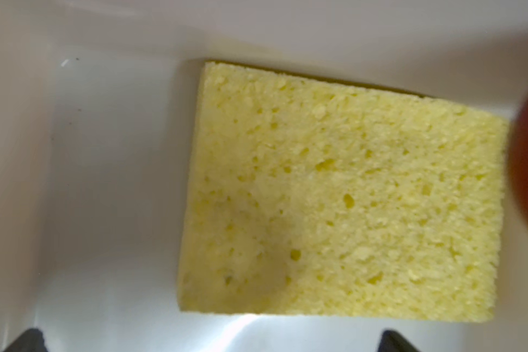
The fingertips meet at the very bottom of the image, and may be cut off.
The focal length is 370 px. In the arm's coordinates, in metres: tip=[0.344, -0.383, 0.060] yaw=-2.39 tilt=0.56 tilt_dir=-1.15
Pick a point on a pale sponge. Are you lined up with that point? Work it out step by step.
Pale sponge: at (347, 184)
Where the gripper would land: (195, 312)
Error right in the image ~ 0.053 m
Error up in the image ~ 0.038 m
Image right, in the arm's axes = (cos(yaw), sin(yaw)) = (cos(-2.39), sin(-2.39)) = (-0.731, -0.683)
Image up, in the arm's axes = (-sin(yaw), cos(yaw)) = (0.683, -0.731)
Move = error right * image right + error up * image up = 0.053 * (-0.731, -0.683) + 0.038 * (0.683, -0.731) = (-0.013, -0.064) m
Goal = tip + move = (0.344, -0.383) + (-0.013, -0.064) = (0.331, -0.447) m
Distance to move = sqrt((-0.013)**2 + (-0.064)**2) = 0.065 m
Lined up (within 0.02 m)? 0.065 >= 0.02, so no
